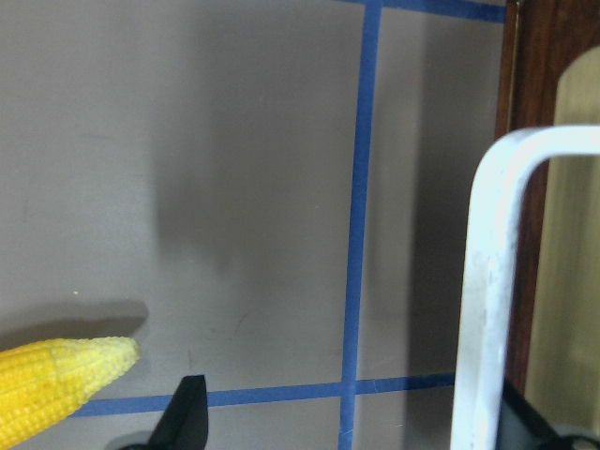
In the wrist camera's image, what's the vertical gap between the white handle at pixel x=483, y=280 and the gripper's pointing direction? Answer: up: 1.6 in
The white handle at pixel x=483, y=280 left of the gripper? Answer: no
